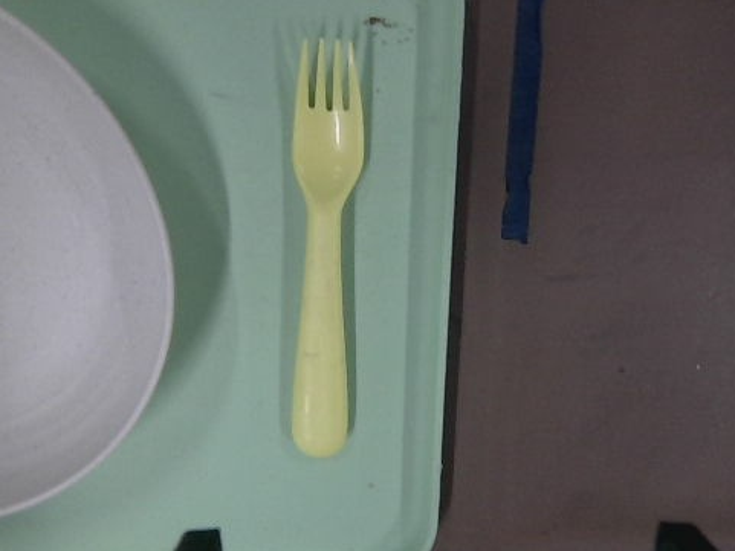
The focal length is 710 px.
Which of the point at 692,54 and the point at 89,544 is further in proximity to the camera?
the point at 89,544

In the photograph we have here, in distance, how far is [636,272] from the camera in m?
0.272

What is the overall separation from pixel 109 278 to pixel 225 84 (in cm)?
8.4

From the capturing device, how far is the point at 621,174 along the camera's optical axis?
26.2 cm

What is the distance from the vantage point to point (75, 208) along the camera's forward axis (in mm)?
259

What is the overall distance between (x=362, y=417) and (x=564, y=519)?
100 mm

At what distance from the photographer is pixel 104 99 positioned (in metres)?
0.252

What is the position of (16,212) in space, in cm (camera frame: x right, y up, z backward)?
(-12.7, 2.3, -25.9)

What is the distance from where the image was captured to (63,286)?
0.267m

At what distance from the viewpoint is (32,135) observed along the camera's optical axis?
0.826 feet

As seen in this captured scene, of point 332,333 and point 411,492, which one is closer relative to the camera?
point 332,333

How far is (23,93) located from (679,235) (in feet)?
0.795

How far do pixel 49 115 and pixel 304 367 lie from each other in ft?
0.420

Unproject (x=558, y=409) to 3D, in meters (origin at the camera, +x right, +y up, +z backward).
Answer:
(0.078, -0.055, -0.287)

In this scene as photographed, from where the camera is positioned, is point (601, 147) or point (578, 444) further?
point (578, 444)

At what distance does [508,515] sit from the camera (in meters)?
0.300

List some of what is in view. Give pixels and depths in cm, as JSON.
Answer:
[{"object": "tray", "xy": [395, 533], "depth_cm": 30.1}, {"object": "plate", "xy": [45, 302], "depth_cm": 26.8}, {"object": "fork", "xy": [323, 287], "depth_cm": 26.9}]

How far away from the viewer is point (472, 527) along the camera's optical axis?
0.302 metres
